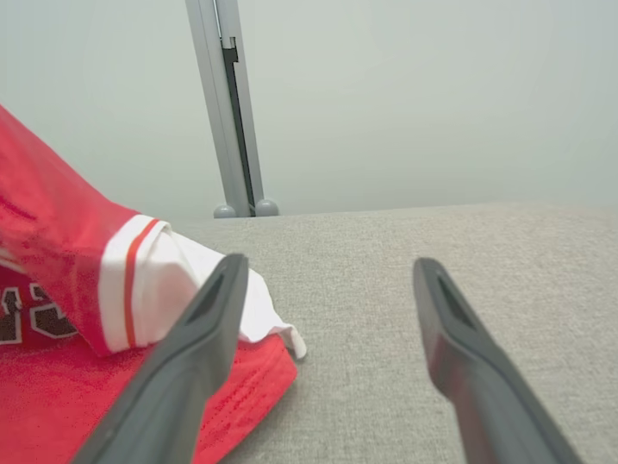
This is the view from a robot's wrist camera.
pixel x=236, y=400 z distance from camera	19.5 cm.
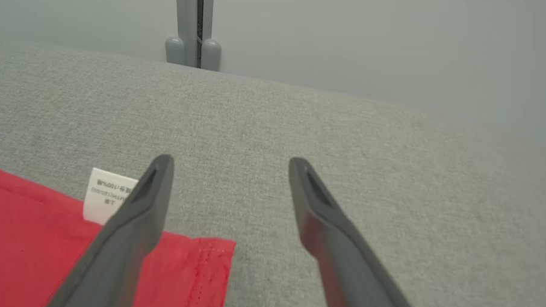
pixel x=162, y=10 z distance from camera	50.2 cm.
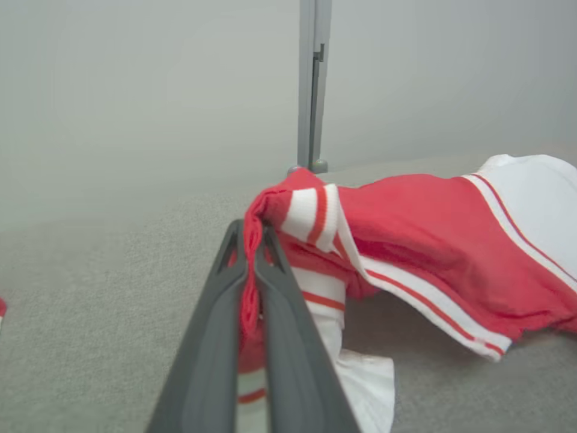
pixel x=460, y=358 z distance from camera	19.7 cm.
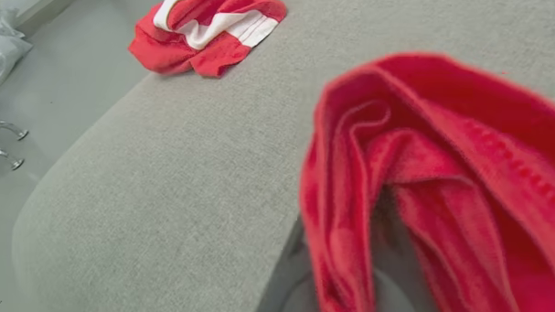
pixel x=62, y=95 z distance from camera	191.6 cm.
